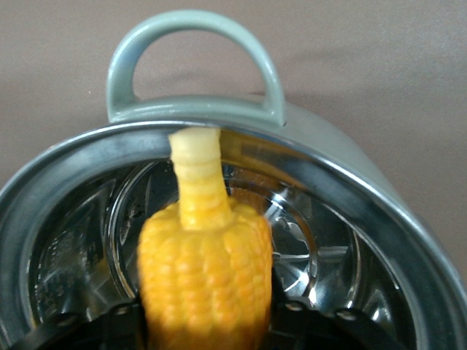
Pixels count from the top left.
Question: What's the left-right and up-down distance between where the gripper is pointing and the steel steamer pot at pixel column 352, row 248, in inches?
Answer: 3.3 inches right and 0.5 inches up, then it's aligned.

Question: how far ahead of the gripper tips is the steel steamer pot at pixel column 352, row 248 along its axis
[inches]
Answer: Looks like 0.5 inches.

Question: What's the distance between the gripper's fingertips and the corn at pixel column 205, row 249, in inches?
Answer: 2.6 inches from the fingertips.

